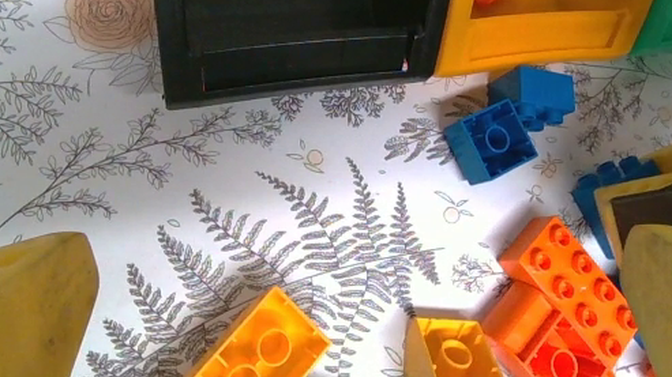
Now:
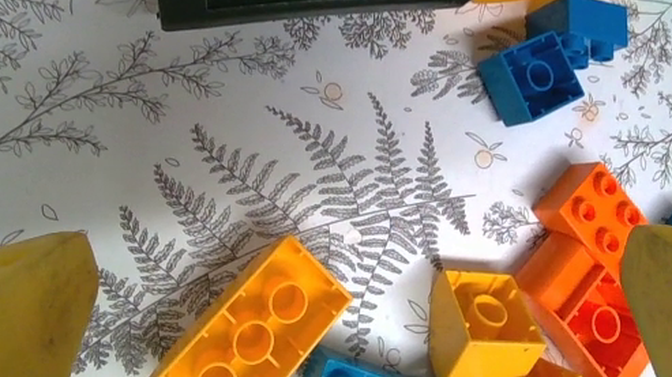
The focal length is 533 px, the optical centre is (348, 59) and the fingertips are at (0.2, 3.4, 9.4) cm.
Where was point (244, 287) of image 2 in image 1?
[235, 334]
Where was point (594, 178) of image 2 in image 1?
[550, 231]
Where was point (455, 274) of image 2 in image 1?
[426, 321]
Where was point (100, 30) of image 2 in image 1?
[112, 108]
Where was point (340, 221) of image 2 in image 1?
[321, 273]
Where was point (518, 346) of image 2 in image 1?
out of view
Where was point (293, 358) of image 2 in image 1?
out of view
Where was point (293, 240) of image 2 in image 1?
[279, 291]
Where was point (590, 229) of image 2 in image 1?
[547, 277]
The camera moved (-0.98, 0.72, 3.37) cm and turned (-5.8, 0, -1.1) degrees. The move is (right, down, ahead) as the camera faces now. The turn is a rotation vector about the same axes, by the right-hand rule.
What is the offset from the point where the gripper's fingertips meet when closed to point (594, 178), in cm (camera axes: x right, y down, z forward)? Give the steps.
Match in image 1: (550, 231)
Lens distortion: small
Corrected for the turn = (550, 231) rotated by (5.8, 0, 1.1) degrees = (542, 177)
Parallax in x = 542 - 594 = -52 px
Pixels from centre = 542 - 348 = 194 px
Depth = (focal length * move right - pixels from centre * move ahead) / parallax = (533 * (-0.98) - 194 * 3.37) / (-52) = (-522.34 - 653.78) / (-52) = -1176.12 / (-52) = 22.6 cm
Right of the camera ≈ 10.6 cm
Down from the camera ≈ 5.2 cm
Offset = (right, down, depth) - fingertips = (10.6, 5.2, 22.6) - (0.2, 3.4, 9.4) = (10.4, 1.8, 13.2) cm
Would the fingertips close on that exact spot? no
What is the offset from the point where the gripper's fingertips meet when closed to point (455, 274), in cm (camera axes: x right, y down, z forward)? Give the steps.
Match in image 1: (426, 321)
Lens distortion: small
Corrected for the turn = (426, 321) rotated by (5.8, 0, 1.1) degrees = (418, 258)
Parallax in x = 418 - 455 = -37 px
Pixels from centre = 418 - 348 = 70 px
Depth = (focal length * move right - pixels from centre * move ahead) / parallax = (533 * (-0.98) - 70 * 3.37) / (-37) = (-522.34 - 235.9) / (-37) = -758.24 / (-37) = 20.5 cm
Right of the camera = (x - centre x) * depth / focal length = (455 - 348) * 20.5 / 533 = 4.1 cm
Down from the camera = (y - centre y) * depth / focal length = (274 - 59) * 20.5 / 533 = 8.3 cm
Offset = (right, down, depth) - fingertips = (4.1, 8.3, 20.5) - (0.2, 3.4, 9.4) = (3.9, 4.9, 11.1) cm
Would the fingertips close on that exact spot? no
